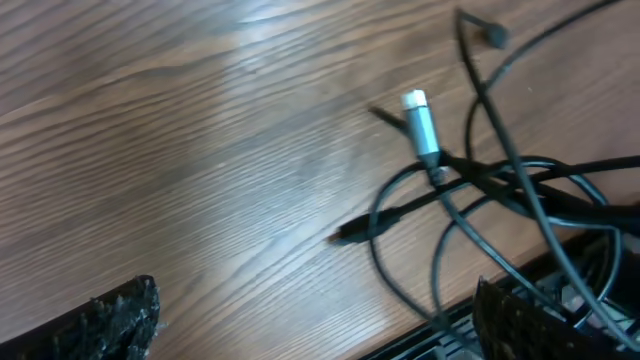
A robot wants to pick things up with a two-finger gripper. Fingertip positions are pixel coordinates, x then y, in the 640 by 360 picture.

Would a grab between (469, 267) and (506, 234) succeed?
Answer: Yes

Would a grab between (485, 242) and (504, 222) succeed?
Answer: No

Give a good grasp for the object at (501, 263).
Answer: [[476, 259], [495, 239]]

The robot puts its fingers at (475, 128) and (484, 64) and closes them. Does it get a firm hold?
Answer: No

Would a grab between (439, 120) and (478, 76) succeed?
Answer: No

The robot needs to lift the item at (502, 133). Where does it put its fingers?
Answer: [[465, 105], [490, 83]]

